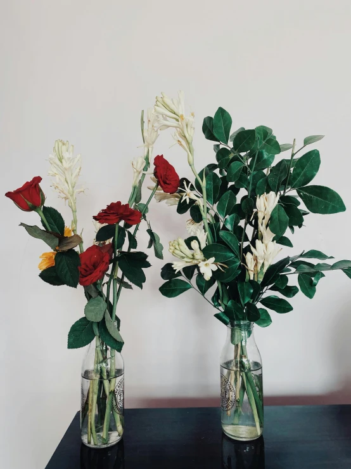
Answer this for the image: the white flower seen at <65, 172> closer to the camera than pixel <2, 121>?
Yes.
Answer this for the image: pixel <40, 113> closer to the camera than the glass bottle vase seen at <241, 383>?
No.
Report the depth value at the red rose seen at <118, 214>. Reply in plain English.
The red rose seen at <118, 214> lies at roughly 88.6 cm from the camera.
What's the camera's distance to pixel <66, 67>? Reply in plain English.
In camera coordinates, pixel <66, 67> has a depth of 123.2 cm.
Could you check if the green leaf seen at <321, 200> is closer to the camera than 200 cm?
Yes.
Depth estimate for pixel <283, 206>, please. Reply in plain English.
Pixel <283, 206> sits 95.1 cm from the camera.
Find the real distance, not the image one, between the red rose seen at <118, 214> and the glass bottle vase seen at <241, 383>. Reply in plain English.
Measured point to point, the red rose seen at <118, 214> and the glass bottle vase seen at <241, 383> are 35.3 cm apart.
